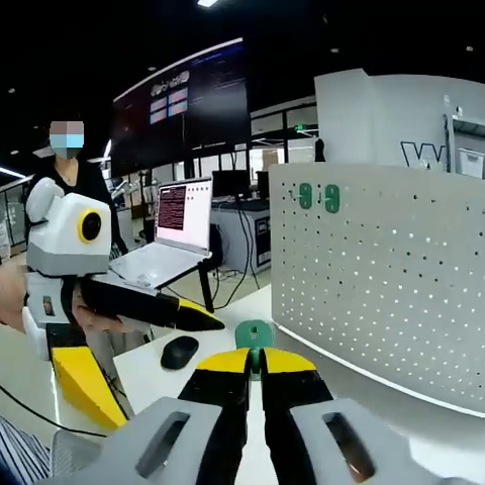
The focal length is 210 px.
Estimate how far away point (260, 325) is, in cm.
13.0
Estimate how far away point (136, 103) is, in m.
0.557
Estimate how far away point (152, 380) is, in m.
0.337
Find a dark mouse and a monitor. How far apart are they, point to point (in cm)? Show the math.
Dark mouse: at (181, 349), depth ~ 40.7 cm
Monitor: at (183, 214), depth ~ 71.9 cm
Gap in the image plane ~ 34.8 cm
Depth gap = 71.9 - 40.7 = 31.2 cm
Distance = sqrt(gap in the image plane**2 + depth gap**2) = sqrt(34.8**2 + 31.2**2) = 46.7 cm
